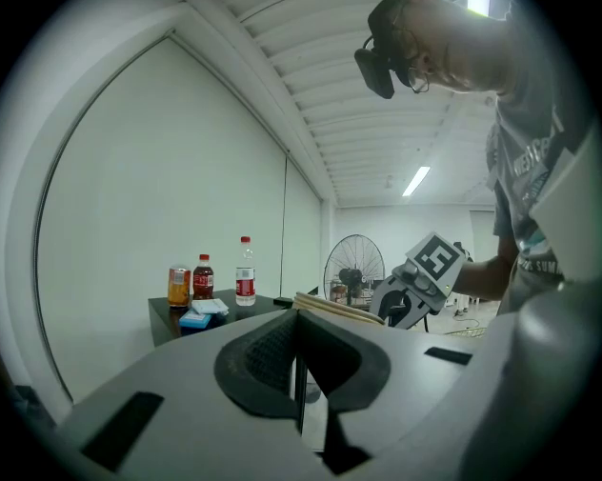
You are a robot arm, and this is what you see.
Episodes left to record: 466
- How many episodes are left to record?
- 466 episodes
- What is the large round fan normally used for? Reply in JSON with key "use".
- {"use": "moving air to cool a room"}
- Tell me how far into the scene pixel (191, 194) sits, measured from the camera.
- 2 feet
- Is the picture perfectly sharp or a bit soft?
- A bit soft
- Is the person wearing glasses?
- Yes, they are.
- In three-dimensional space, how far apart are pixel (315, 246) and the bottles located at (245, 279)?
- 7 feet
